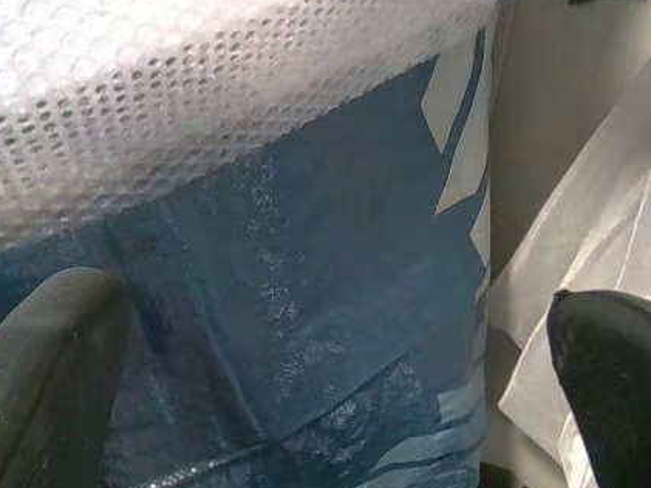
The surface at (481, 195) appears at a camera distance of 0.475 metres.
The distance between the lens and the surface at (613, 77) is 0.462 metres.
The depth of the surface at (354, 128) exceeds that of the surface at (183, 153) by 0.085 metres.
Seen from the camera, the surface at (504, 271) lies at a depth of 0.623 metres.
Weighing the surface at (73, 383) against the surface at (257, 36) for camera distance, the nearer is the surface at (73, 383).
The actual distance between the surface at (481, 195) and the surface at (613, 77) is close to 0.124 metres.
